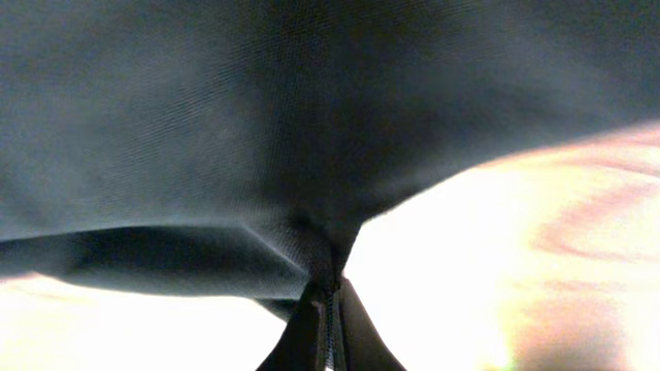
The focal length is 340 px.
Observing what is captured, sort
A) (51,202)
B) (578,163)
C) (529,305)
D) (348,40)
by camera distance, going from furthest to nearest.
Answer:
(529,305), (51,202), (578,163), (348,40)

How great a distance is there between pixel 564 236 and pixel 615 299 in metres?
0.067

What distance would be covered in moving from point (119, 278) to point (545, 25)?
0.790 ft

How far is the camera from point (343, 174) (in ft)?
0.512

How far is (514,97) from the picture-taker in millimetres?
131

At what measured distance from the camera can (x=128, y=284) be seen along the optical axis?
19.9 cm

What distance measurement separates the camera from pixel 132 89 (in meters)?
0.140

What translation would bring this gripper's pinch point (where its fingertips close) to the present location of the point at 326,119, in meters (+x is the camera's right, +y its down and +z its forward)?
(0.000, -0.062, 0.048)

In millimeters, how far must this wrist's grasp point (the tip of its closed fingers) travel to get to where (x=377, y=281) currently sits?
105

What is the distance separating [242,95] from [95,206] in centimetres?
10.4

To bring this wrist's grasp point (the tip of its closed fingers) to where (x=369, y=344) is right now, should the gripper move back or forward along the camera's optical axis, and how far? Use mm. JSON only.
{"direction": "back", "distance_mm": 35}

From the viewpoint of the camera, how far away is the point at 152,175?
0.163m

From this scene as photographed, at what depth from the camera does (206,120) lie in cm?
14.7

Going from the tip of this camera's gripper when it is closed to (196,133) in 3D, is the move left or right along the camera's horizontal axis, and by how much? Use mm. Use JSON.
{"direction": "left", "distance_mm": 59}

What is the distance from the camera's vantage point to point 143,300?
214 mm

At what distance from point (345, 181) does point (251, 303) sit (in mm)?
108

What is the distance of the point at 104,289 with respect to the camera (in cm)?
20.6

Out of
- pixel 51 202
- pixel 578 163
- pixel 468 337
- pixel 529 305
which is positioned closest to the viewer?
pixel 578 163

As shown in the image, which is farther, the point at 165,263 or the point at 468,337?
the point at 468,337

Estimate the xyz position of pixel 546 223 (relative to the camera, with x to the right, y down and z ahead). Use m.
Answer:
(0.108, 0.019, 0.164)

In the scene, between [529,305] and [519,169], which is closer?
[519,169]

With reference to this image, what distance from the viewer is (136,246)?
18.7 cm

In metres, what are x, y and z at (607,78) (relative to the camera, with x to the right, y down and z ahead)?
(0.103, -0.039, 0.122)

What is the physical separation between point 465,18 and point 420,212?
8.7 cm

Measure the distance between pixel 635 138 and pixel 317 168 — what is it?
0.133m

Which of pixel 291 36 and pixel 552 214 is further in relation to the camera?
pixel 552 214

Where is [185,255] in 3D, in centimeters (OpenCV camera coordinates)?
(-7.9, 4.0, 18.7)
